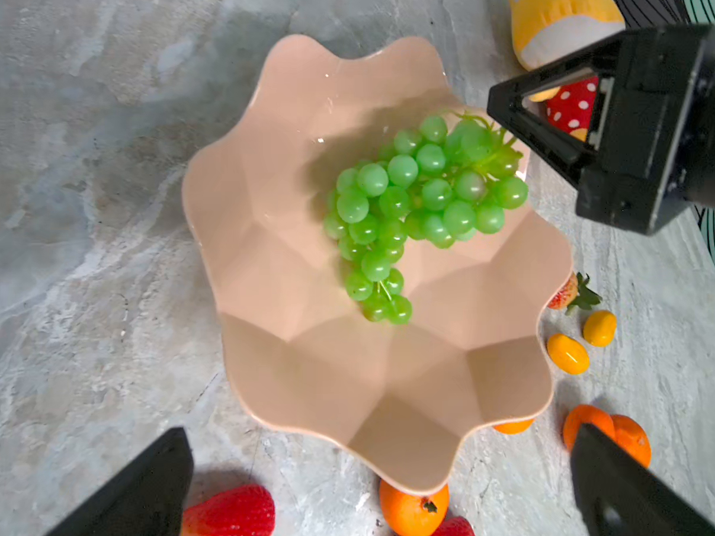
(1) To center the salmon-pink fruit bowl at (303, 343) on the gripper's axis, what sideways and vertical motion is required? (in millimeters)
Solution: Left 44 millimetres, down 77 millimetres.
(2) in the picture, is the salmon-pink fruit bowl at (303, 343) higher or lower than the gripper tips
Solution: Higher.
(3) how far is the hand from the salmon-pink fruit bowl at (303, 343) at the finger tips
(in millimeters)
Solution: Roughly 144 millimetres.
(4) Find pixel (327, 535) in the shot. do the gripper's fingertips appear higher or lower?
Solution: Higher.
